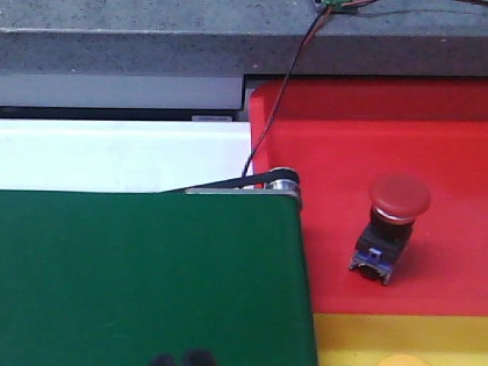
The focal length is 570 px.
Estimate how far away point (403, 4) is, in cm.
49.3
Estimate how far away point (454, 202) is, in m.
0.472
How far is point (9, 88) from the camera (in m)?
0.543
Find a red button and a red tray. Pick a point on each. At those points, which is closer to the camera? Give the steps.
Red button: pixel (400, 196), depth: about 36.9 cm
Red tray: pixel (472, 136), depth: about 52.2 cm
Comparison: 36.9 < 52.2
Answer: red button
